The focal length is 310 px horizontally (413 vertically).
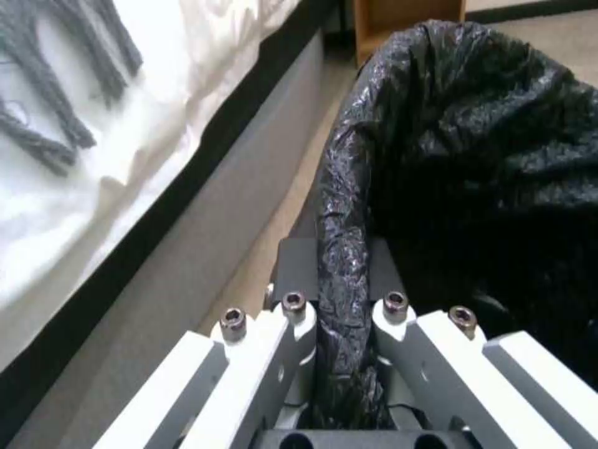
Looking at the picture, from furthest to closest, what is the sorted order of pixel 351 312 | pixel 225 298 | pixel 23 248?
pixel 225 298, pixel 23 248, pixel 351 312

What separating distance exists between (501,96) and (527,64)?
0.58 inches

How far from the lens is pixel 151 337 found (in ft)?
1.633

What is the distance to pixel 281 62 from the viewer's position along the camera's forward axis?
32.82 inches

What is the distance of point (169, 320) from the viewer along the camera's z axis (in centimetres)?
52.6

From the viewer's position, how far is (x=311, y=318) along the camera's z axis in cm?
9.7

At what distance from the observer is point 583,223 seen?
0.164 metres

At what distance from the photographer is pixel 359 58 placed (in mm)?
1290

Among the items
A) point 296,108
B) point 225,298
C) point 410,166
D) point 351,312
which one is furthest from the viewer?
point 296,108

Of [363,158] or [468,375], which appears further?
[363,158]

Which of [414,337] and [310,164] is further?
[310,164]

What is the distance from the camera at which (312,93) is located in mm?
1038

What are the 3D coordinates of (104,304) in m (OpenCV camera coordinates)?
(-0.254, 0.075, 0.393)

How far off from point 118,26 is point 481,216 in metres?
0.356

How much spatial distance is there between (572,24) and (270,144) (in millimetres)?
1273

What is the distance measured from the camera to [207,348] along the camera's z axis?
0.083m

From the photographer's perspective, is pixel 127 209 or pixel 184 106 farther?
pixel 184 106

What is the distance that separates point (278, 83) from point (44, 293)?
2.176ft

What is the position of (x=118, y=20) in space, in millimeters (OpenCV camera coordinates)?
(-186, -158, 310)

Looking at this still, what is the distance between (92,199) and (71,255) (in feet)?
0.149

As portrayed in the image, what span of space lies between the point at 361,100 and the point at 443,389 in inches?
3.58

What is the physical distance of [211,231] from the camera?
59.4cm

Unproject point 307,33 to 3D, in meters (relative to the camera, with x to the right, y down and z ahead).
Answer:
(0.024, -0.470, 0.988)
